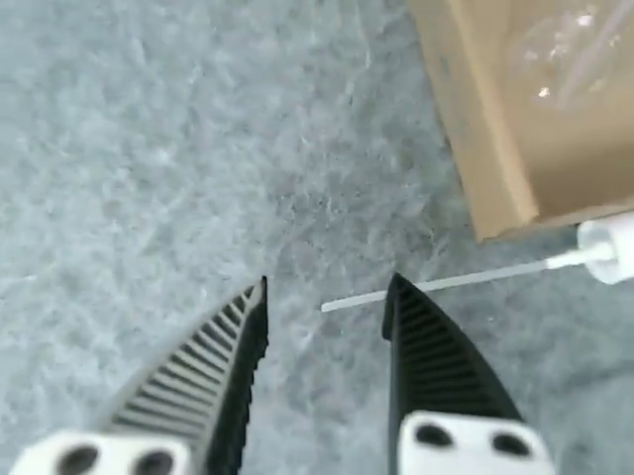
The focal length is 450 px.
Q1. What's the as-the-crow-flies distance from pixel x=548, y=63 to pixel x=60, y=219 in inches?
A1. 8.0

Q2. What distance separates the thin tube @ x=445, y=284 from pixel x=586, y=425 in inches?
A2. 2.6

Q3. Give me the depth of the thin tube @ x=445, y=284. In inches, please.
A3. 6.4

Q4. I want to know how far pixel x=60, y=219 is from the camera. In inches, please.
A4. 7.5

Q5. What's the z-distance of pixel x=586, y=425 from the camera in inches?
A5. 6.0

